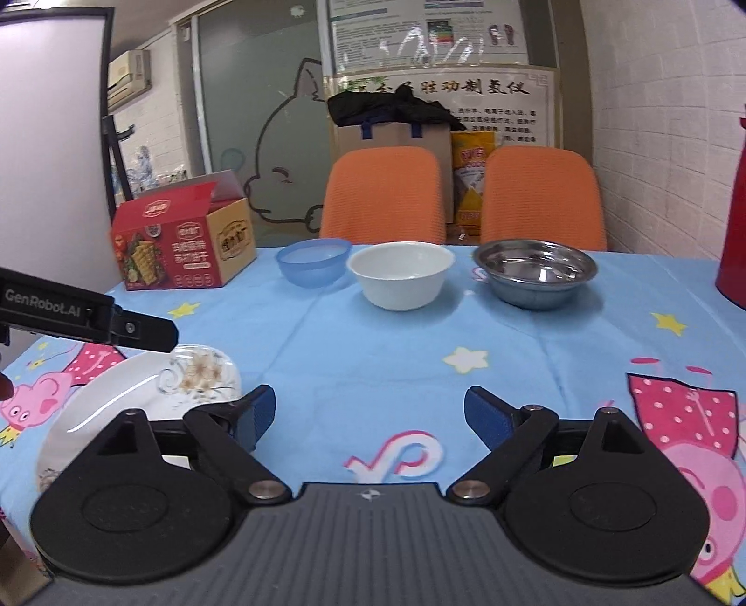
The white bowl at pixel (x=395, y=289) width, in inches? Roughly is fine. Looks like 3 inches.
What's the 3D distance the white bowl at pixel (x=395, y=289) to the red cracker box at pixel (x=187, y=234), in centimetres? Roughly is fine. roughly 32 centimetres
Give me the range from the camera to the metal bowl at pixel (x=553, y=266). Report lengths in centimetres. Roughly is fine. About 38 centimetres from the camera.
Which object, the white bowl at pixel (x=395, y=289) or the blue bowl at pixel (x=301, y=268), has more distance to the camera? It would be the blue bowl.
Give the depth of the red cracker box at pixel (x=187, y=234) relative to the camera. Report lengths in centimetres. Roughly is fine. I'd estimate 44 centimetres.
